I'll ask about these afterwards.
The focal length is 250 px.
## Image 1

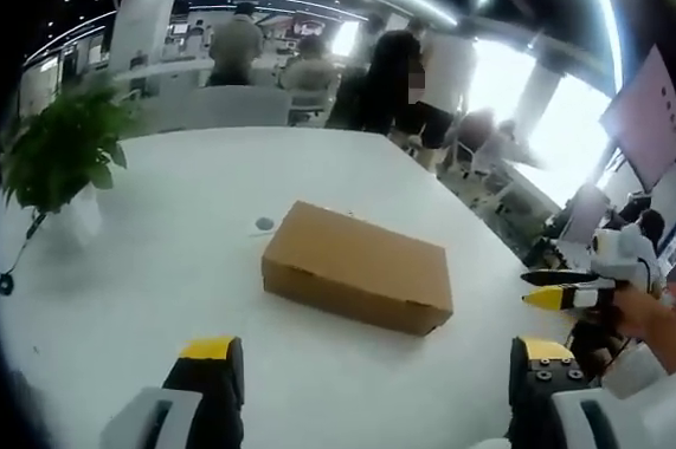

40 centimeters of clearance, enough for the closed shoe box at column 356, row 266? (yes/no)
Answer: Yes.
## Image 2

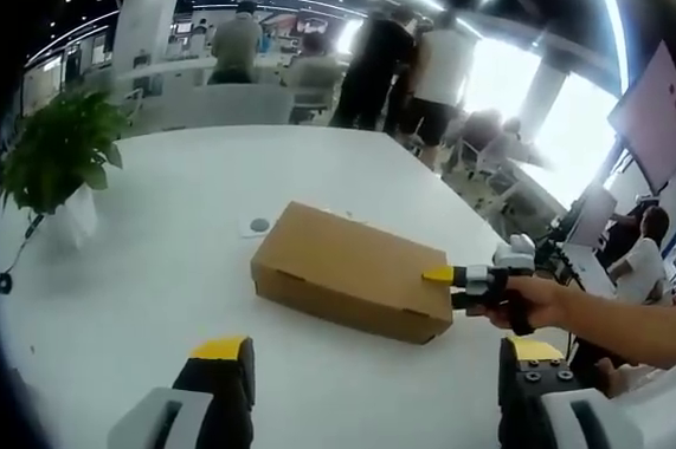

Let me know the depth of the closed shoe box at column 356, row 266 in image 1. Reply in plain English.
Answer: Its depth is about 37.6 centimeters.
